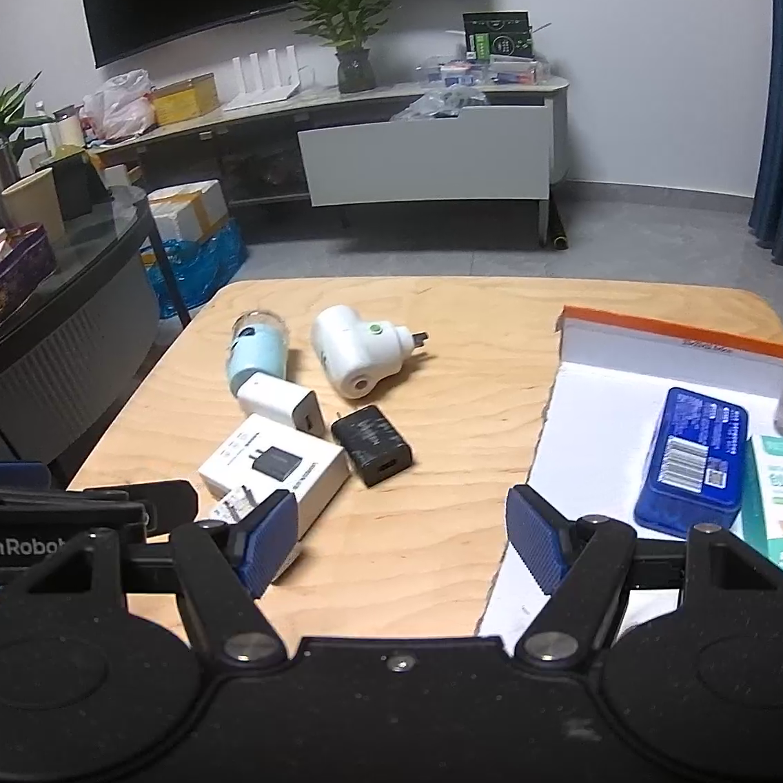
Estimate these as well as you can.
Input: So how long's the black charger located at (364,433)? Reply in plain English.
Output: From one end to the other, the black charger located at (364,433) is roughly 47 mm.
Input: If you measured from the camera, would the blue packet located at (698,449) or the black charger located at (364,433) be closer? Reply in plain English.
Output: Between the black charger located at (364,433) and the blue packet located at (698,449), the nearer to the camera turns out to be the blue packet.
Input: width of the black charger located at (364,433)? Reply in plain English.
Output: The true width of the black charger located at (364,433) is 32 mm.
